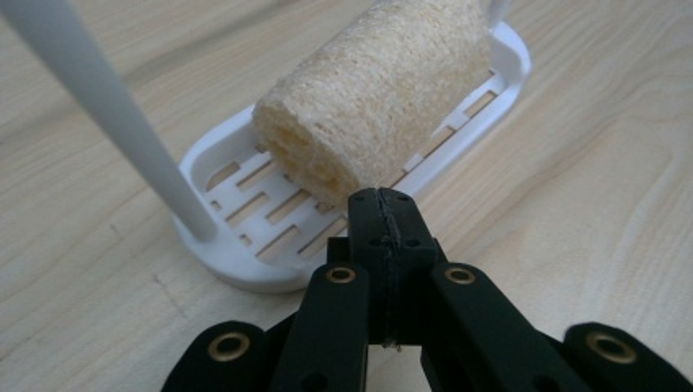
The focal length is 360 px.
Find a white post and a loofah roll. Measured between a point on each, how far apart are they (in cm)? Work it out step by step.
White post: at (115, 123), depth ≈ 6.0 cm
Loofah roll: at (384, 90), depth ≈ 10.5 cm
Difference in the image plane ≈ 5.4 cm
Depth difference = 10.5 - 6.0 = 4.5 cm
Distance = √(difference in the image plane² + depth difference²) = √(5.4² + 4.5²) = 7.0 cm
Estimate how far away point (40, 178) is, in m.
0.133
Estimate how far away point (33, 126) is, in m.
0.143
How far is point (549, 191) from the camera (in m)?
0.145
